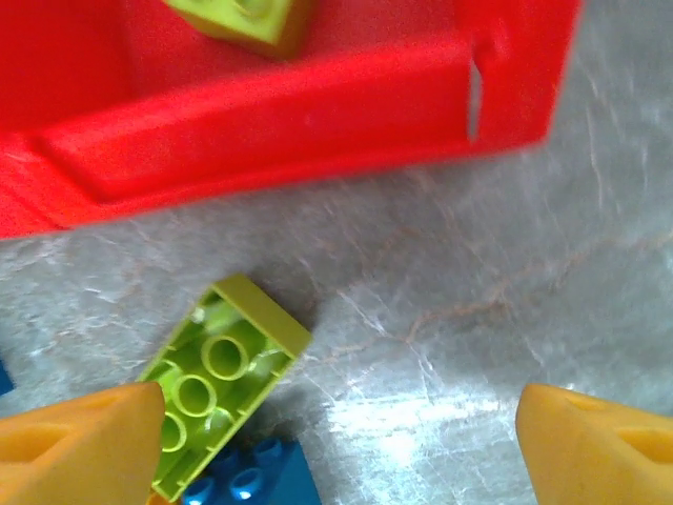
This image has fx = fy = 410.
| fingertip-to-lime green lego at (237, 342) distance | 3.7 cm |
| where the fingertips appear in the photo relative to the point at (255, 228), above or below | below |
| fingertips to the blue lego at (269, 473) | left: 2.2 cm, down: 4.2 cm and forward: 1.2 cm |
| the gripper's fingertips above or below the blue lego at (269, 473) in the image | above |
